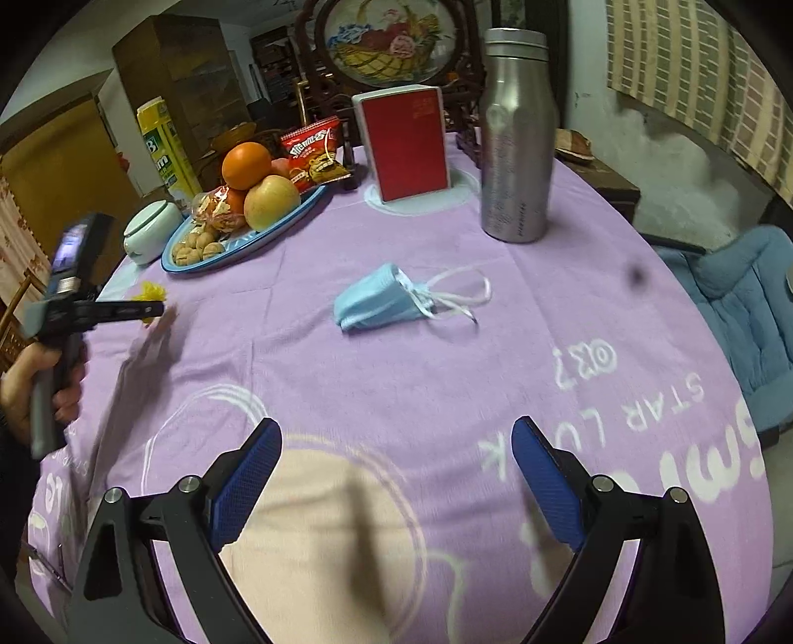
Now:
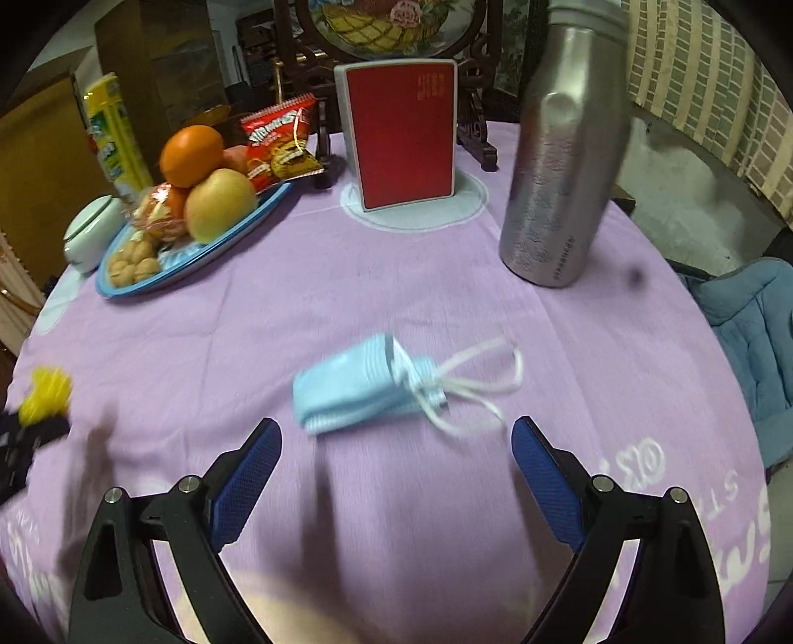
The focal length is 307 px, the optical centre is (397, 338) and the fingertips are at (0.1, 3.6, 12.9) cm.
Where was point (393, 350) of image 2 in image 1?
[397, 271]
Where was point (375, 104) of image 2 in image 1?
[384, 123]
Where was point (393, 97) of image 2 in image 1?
[396, 118]
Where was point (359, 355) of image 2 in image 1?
[375, 275]
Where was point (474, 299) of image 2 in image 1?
[459, 252]
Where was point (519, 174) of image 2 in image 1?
[483, 164]
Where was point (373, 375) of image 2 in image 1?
[385, 282]
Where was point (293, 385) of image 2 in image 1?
[334, 303]
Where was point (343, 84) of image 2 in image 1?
[360, 110]
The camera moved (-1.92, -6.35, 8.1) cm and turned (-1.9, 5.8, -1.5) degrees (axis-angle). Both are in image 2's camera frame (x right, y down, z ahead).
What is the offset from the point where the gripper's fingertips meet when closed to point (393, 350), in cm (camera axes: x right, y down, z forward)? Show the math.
In image 1: (397, 271)
Lens distortion: small
With the camera's turn undone = (397, 271) rotated by (1.9, -5.8, 1.5) degrees = (368, 260)
Shift in y = 260 - 350 = -90 px
Pixels from centre = 260 - 338 = -78 px
Depth = (focal length * move down - pixels from centre * move ahead) / shift = (307 * (-6.35) - (-78) * 8.1) / (-90) = (-1949.45 - (-631.8)) / (-90) = -1317.65 / (-90) = 14.6 cm
Right of the camera = (x - centre x) * depth / focal length = (393 - 397) * 14.6 / 307 = -0.2 cm
Down from the camera = (y - centre y) * depth / focal length = (350 - 338) * 14.6 / 307 = 0.6 cm
From the fingertips = (right, down, depth) - fingertips = (-0.2, 0.6, 14.6) - (0.1, 3.6, 12.9) = (-0.3, -3.0, 1.7) cm
Between the fingers? no
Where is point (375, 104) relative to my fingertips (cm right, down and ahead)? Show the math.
In image 1: (384, 123)
Lens distortion: too large to triangulate
Estimated depth ~ 19.1 cm
Right of the camera ~ -1.8 cm
Down from the camera ~ -18.6 cm
From the fingertips = (right, down, depth) - fingertips = (-1.8, -18.6, 19.1) - (0.1, 3.6, 12.9) = (-1.9, -22.2, 6.2) cm
Between the fingers? no
